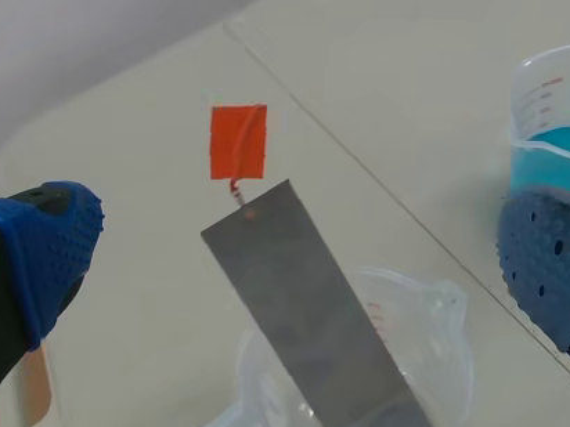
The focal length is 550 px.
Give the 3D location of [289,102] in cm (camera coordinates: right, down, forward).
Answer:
(0.4, -9.3, 45.4)

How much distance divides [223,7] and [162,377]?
534 millimetres

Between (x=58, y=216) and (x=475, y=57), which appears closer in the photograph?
(x=58, y=216)

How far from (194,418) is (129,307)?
0.305ft

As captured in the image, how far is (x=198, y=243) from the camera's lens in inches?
15.20

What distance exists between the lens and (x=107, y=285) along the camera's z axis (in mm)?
380

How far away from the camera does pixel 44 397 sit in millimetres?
340

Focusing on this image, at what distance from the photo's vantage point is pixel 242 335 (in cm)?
33.5

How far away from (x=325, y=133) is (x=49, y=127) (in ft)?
0.920

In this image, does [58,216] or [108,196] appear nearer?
[58,216]

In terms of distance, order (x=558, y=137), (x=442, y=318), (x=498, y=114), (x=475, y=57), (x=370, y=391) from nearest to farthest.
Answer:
(x=442, y=318) < (x=370, y=391) < (x=558, y=137) < (x=498, y=114) < (x=475, y=57)

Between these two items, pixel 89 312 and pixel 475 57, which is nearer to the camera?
pixel 89 312

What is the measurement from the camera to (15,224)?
8.6 cm

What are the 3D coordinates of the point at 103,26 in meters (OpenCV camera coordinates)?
(-0.223, -0.230, 0.644)

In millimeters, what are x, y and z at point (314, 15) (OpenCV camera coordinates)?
(29, -193, 523)

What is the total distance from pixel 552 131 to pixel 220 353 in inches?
9.52

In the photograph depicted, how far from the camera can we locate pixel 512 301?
0.307 m

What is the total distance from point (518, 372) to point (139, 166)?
316 mm

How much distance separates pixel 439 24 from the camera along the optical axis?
471mm

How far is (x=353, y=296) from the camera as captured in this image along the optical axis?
24.4cm

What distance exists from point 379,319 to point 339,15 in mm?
354

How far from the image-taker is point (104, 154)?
1.545 feet

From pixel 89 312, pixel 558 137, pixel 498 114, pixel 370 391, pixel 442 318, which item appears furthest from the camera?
pixel 498 114
